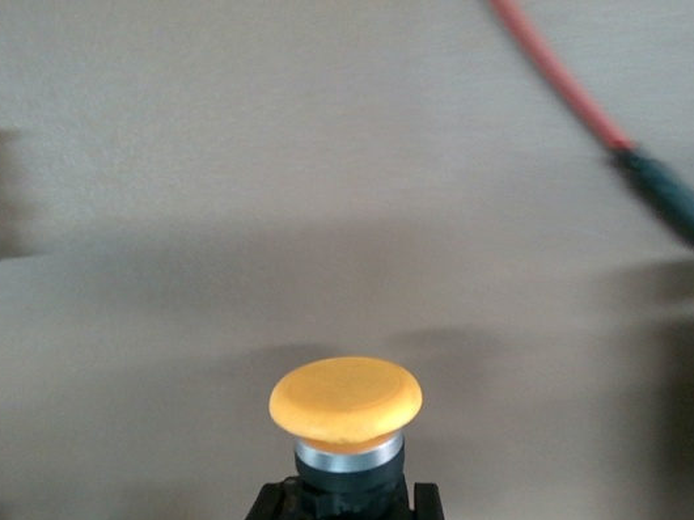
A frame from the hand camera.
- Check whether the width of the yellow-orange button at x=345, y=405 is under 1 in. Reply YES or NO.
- NO.
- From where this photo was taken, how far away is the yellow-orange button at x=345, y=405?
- 13.1 cm.
